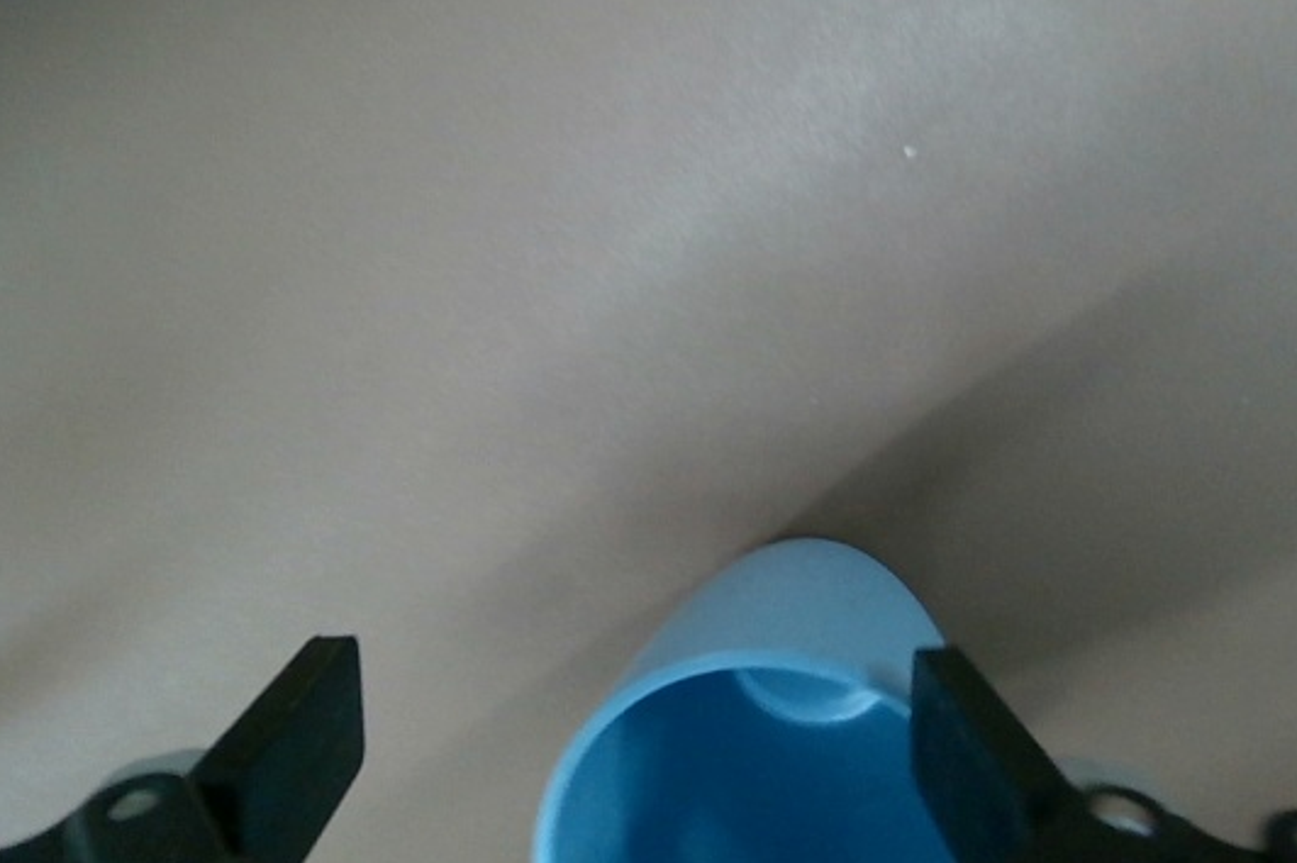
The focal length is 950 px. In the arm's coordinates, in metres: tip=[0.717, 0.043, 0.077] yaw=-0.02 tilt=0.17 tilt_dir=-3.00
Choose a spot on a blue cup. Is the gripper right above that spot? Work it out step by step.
Blue cup: pixel (754, 649)
Where the gripper would land: (715, 498)
Offset right in the picture ≈ 0.019 m
Offset up in the picture ≈ 0.002 m
Picture right, in the arm's axes = (cos(yaw), sin(yaw)) = (cos(-0.02), sin(-0.02)) = (1.000, -0.020)
Picture up, in the arm's axes = (-sin(yaw), cos(yaw)) = (0.020, 1.000)
Move = offset right · picture right + offset up · picture up = 0.019 · (1.000, -0.020) + 0.002 · (0.020, 1.000) = (0.019, 0.002) m
Goal = tip + move = (0.717, 0.043) + (0.019, 0.002) = (0.736, 0.045) m
Length of the move = √(0.019² + 0.002²) = 0.019 m
Lined up (within 0.02 m)? 0.019 < 0.02, so yes
